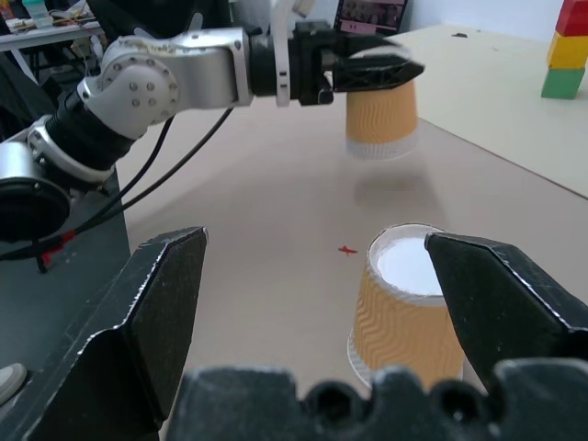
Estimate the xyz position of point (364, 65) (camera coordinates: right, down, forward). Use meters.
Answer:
(0.060, -0.122, 0.297)

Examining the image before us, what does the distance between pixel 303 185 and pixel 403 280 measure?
0.750 ft

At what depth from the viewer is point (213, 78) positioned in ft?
0.946

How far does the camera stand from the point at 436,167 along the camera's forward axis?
1.294 ft

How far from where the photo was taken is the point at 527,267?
0.226ft

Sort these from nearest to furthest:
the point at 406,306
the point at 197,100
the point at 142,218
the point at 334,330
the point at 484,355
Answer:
the point at 484,355 < the point at 406,306 < the point at 334,330 < the point at 197,100 < the point at 142,218

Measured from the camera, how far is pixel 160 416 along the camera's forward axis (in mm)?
65

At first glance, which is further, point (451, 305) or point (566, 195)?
point (566, 195)

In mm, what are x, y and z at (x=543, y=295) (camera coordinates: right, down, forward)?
(44, 14, 63)

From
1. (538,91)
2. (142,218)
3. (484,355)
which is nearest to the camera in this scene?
(484,355)

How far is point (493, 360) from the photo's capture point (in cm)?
7.3

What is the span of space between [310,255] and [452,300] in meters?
0.218

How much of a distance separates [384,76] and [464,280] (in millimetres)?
258

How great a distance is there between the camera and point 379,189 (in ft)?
1.218

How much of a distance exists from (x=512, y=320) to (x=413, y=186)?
31.8cm

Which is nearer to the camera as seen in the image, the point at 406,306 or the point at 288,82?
the point at 406,306

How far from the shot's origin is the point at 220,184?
403 millimetres

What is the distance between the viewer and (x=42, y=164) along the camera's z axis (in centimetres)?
29.3

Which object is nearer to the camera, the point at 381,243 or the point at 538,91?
the point at 381,243

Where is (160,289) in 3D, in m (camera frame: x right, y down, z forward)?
(-0.024, 0.014, 0.068)

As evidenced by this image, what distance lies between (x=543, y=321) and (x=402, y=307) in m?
0.119

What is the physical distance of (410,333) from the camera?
18.2 cm

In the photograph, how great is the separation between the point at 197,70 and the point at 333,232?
175 mm
